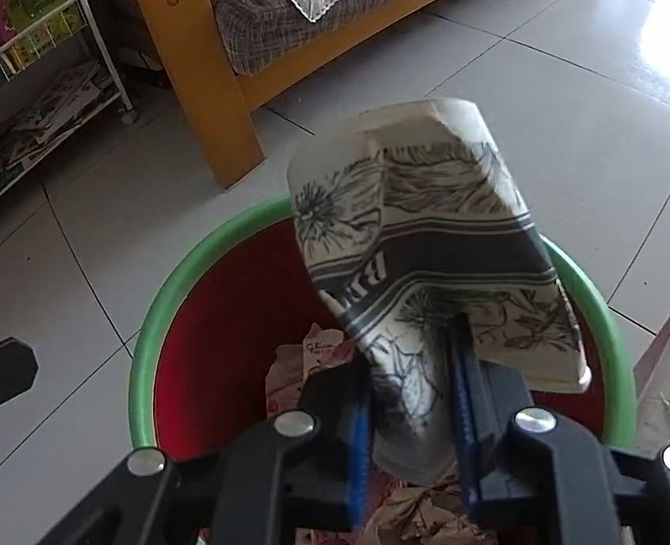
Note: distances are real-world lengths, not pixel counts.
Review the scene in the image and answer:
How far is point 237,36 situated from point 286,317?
2.141ft

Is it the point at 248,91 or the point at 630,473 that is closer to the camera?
the point at 630,473

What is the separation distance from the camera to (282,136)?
3.531 feet

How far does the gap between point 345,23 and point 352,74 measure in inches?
9.47

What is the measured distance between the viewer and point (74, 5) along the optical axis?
3.183 feet

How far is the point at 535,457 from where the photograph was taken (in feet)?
0.224

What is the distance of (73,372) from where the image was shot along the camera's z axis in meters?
0.832

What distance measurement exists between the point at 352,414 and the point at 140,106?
56.70 inches

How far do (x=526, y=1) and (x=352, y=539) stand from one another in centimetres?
152.8

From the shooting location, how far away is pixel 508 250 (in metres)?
0.100

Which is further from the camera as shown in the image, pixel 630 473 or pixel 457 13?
pixel 457 13

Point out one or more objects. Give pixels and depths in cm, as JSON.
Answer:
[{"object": "crushed paper cup", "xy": [428, 257], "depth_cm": 10.6}, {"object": "trash bin", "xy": [147, 344], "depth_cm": 24.5}]

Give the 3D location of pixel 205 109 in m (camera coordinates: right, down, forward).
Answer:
(-0.254, -0.301, 0.873)

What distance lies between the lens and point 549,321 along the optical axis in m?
0.103

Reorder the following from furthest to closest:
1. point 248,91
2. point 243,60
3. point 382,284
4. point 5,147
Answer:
point 5,147 > point 248,91 > point 243,60 > point 382,284

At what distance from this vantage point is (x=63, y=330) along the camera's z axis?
0.893m

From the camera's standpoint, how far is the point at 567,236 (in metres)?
0.776

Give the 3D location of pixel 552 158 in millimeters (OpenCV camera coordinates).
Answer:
(429, -223, 882)
